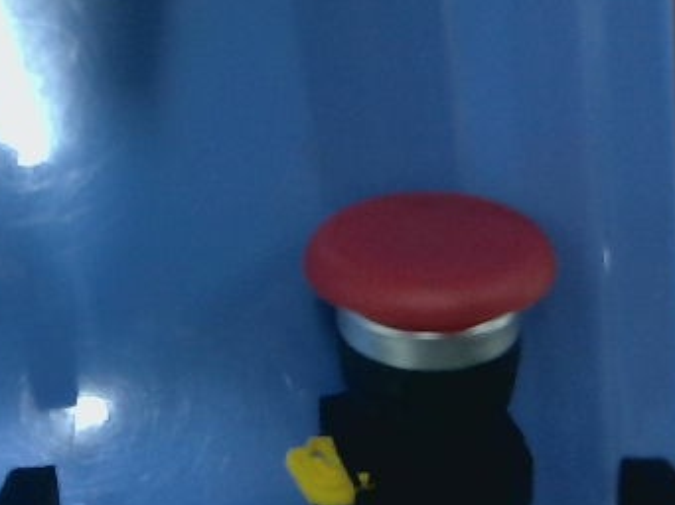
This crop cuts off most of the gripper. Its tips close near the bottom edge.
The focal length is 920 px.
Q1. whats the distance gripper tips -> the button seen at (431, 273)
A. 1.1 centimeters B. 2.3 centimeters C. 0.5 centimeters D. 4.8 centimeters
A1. D. 4.8 centimeters

